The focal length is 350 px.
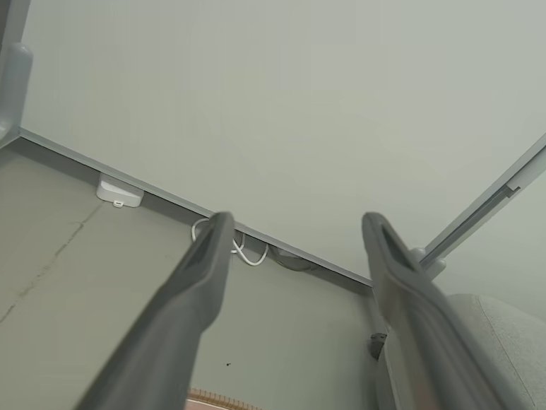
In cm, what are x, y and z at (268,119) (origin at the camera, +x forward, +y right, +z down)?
(67.9, -0.8, -16.8)

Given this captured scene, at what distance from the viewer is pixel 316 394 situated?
0.681m

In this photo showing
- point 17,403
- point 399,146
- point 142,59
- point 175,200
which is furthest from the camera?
point 175,200

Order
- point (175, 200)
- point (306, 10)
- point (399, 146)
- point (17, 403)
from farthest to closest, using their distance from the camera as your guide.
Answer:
point (175, 200) > point (399, 146) > point (306, 10) > point (17, 403)

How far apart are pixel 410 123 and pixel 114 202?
0.656 metres

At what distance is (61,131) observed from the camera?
0.716m

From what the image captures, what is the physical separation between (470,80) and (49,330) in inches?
32.74

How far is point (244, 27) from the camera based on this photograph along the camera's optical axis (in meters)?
0.585

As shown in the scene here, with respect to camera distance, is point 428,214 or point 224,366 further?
point 428,214

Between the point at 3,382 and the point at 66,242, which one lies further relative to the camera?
the point at 66,242

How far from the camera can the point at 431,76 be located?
612mm

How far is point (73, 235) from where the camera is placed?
2.257 feet

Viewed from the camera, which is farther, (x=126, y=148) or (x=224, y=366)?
(x=126, y=148)

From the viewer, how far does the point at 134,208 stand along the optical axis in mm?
813

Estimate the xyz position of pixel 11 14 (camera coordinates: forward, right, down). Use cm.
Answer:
(59.5, -43.7, -31.9)

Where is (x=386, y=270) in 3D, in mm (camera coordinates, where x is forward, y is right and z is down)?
(77, 26, 15)

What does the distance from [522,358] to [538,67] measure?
524mm

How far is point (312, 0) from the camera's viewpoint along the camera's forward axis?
1.824 ft

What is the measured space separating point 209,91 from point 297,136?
0.189 m

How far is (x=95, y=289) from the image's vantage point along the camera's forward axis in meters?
0.630

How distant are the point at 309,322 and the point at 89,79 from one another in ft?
2.227

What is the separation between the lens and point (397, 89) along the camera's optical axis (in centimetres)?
62.9

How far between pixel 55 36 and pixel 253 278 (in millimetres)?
610
